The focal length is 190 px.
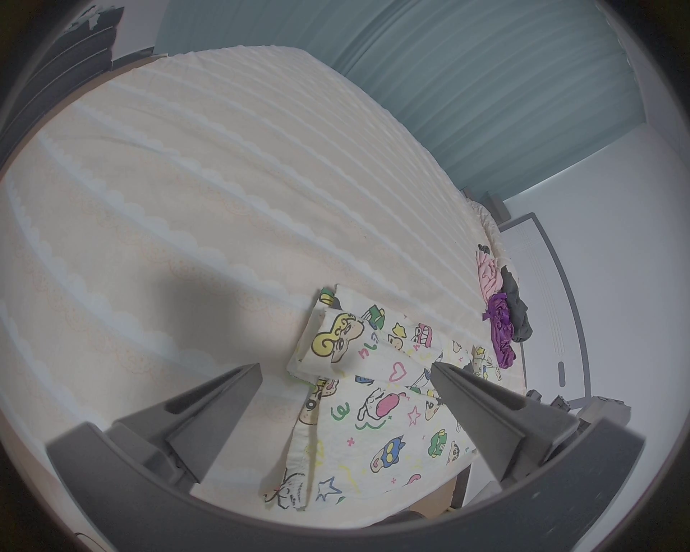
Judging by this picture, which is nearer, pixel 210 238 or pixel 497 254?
pixel 210 238

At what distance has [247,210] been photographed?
170 mm

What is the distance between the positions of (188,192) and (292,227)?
111mm

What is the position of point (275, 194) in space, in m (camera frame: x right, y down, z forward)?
(-0.078, -0.093, 0.197)

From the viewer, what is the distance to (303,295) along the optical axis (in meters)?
0.175

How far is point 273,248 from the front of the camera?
0.571 feet

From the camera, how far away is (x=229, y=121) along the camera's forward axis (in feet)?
0.620

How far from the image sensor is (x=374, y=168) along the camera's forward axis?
1.243 feet

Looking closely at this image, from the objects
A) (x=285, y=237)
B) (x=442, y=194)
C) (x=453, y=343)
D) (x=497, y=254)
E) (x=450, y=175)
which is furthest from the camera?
(x=450, y=175)

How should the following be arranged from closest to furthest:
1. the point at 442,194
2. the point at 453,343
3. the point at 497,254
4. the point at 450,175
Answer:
the point at 453,343 → the point at 442,194 → the point at 497,254 → the point at 450,175

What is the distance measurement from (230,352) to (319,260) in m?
0.123

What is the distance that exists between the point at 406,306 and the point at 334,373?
171 millimetres

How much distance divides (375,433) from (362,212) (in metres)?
0.288

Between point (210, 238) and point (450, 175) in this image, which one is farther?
point (450, 175)

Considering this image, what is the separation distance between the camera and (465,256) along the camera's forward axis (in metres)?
0.577

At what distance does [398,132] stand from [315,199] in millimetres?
767

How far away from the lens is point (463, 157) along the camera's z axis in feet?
3.792

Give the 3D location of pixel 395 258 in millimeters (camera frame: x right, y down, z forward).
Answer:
(84, -28, 296)

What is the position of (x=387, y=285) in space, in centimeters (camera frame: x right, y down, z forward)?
(6.0, 1.3, 25.7)

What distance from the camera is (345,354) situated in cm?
13.7

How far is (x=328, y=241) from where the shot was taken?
0.722 ft

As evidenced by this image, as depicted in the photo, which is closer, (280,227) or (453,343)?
(280,227)

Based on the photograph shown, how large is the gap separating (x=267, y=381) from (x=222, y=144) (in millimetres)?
261
